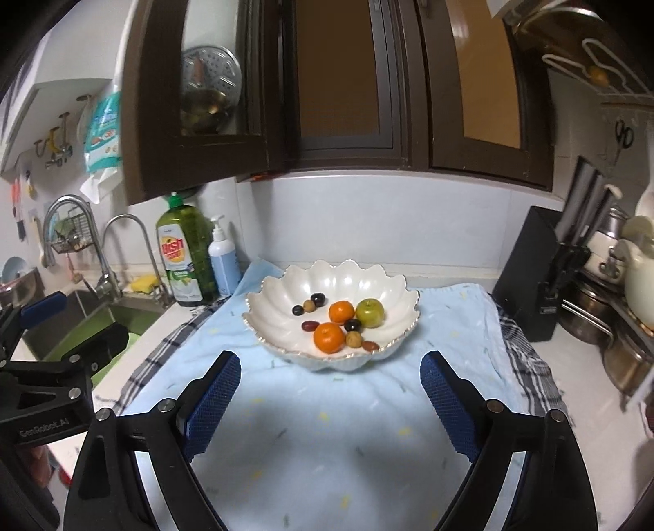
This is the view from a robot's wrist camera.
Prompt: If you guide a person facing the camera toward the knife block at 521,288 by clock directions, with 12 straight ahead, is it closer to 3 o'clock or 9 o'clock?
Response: 9 o'clock

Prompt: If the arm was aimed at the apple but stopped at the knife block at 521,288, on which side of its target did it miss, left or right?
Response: right

